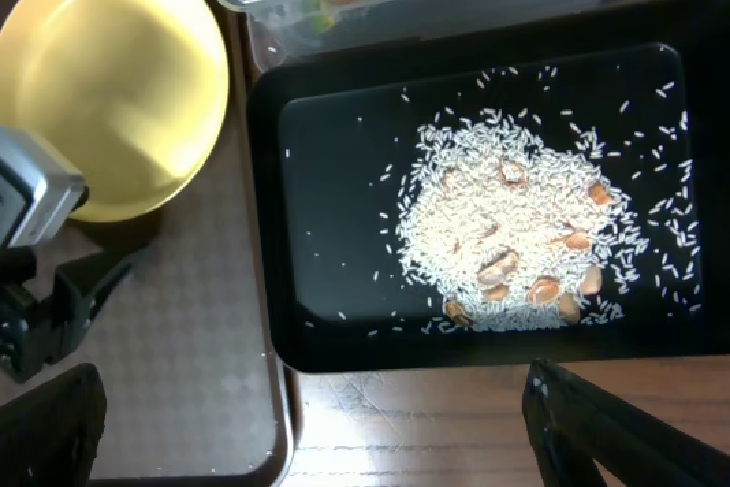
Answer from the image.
In the wrist view, how should the gripper be shifted to sit in line with the black tray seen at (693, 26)?
21.2 cm to the right and 7.7 cm up.
Estimate how much forward motion is left before the fingertips draw level with the black tray.
19.8 cm.
